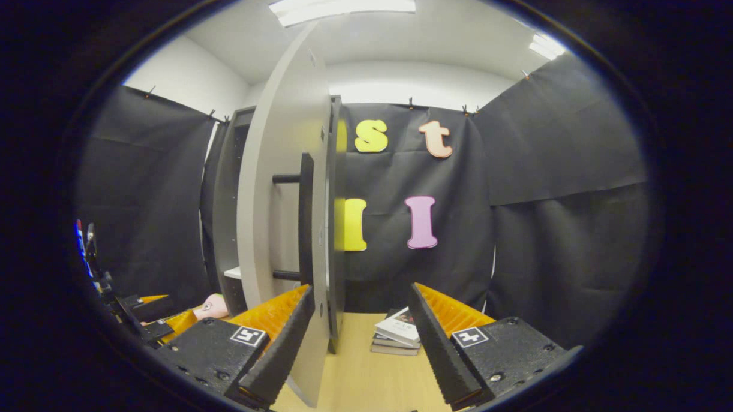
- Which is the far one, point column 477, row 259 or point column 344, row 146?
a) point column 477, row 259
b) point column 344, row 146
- a) point column 477, row 259
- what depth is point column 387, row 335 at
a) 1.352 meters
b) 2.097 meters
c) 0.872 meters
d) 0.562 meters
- d) 0.562 meters
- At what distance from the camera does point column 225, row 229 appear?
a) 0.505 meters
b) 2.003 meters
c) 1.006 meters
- a) 0.505 meters
